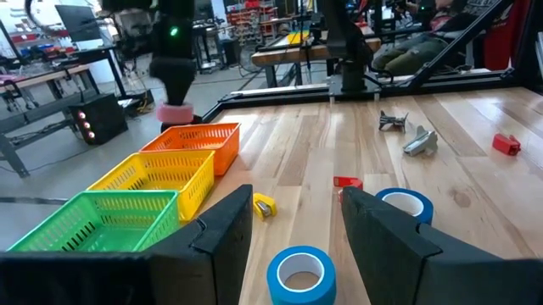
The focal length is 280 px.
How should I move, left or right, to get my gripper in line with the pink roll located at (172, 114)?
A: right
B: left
B

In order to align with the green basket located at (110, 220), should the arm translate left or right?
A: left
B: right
A

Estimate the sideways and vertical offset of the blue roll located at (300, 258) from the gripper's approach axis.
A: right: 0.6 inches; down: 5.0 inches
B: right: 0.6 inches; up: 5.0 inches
A

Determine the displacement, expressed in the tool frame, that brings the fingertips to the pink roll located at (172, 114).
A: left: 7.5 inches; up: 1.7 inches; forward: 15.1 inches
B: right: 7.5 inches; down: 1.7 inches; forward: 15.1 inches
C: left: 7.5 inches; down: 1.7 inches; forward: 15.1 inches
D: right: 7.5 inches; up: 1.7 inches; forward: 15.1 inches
C

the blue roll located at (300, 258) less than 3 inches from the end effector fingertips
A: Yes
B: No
B

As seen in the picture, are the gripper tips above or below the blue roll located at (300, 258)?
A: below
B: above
B

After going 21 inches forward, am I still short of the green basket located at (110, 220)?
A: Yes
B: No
B

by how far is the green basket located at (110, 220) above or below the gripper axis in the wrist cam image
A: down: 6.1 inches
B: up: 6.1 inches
A

